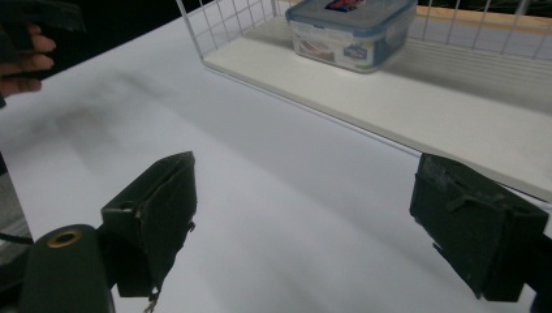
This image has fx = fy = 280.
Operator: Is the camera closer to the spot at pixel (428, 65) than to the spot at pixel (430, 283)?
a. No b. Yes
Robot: a
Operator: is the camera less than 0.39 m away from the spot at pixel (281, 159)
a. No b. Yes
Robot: b
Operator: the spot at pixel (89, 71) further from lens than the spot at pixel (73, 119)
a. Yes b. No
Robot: a
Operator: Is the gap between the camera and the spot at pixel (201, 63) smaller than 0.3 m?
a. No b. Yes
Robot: a
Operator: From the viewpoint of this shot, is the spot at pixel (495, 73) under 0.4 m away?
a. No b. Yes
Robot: b
